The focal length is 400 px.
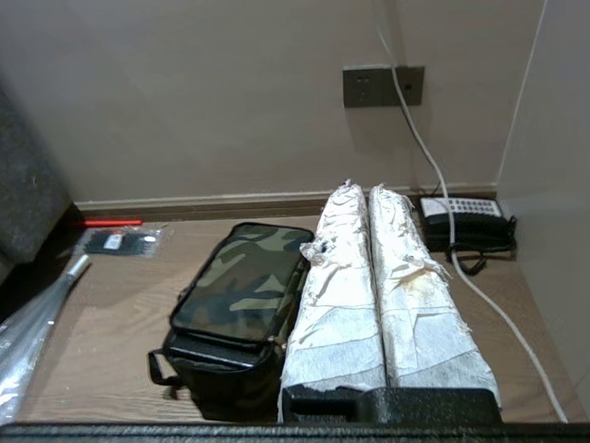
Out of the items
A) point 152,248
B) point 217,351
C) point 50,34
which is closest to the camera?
point 217,351

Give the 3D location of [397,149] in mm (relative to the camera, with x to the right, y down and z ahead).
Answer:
(255, -177, 961)

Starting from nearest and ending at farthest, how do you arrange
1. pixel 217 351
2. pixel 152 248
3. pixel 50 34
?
pixel 217 351, pixel 50 34, pixel 152 248

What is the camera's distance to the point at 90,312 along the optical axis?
0.964 metres

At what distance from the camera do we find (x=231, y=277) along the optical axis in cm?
76.2

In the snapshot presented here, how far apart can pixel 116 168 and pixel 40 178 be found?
0.163m

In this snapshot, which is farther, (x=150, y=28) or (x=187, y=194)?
(x=187, y=194)

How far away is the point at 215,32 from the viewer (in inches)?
31.87

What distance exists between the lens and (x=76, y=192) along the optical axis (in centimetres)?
113.4

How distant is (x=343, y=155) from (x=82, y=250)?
0.740m

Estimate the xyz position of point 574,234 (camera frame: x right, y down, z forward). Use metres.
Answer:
(0.499, 0.024, 0.660)

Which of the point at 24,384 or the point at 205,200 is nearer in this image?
the point at 24,384

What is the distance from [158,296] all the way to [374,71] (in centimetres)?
71.3

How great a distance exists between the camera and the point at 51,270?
3.522ft

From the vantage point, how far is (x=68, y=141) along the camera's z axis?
101.8cm

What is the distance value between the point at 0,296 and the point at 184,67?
714mm

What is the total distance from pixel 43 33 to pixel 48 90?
0.129 metres

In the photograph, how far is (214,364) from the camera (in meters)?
0.650

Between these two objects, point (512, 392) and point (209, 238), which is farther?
point (209, 238)

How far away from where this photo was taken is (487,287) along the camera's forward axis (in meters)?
0.864

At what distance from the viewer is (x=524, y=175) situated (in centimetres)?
84.9

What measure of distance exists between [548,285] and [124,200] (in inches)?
42.32

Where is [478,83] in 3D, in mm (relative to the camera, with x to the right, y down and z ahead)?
(402, -302, 834)
